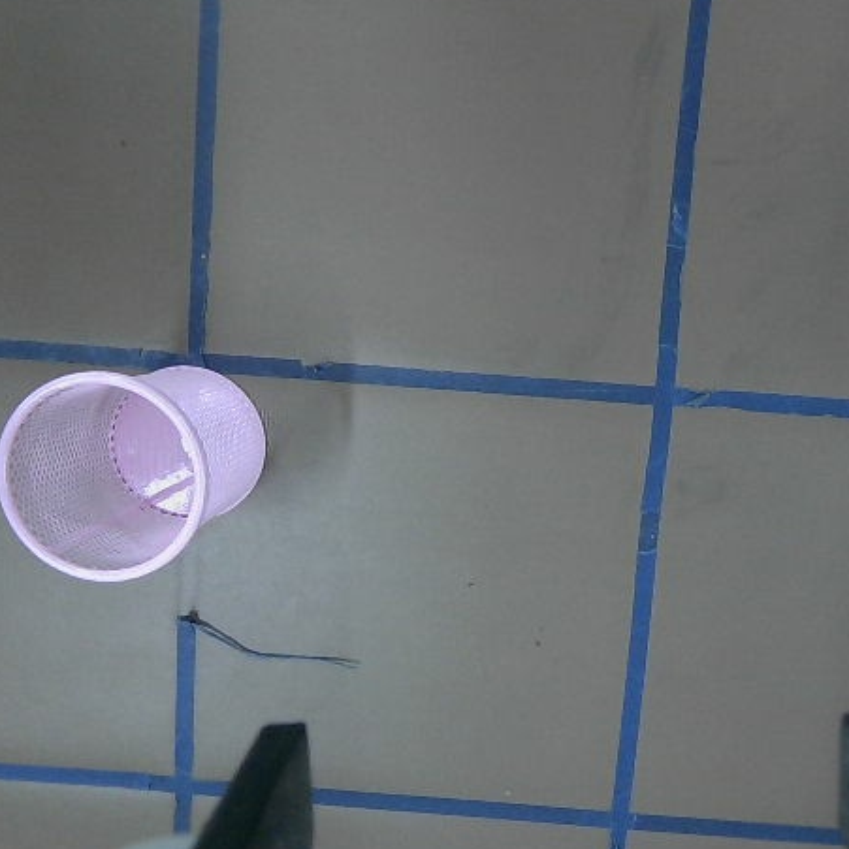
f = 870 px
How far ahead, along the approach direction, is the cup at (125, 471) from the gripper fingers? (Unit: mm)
About 300 mm, forward only.
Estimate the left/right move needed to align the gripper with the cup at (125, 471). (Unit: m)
Maybe 0.213 m left.
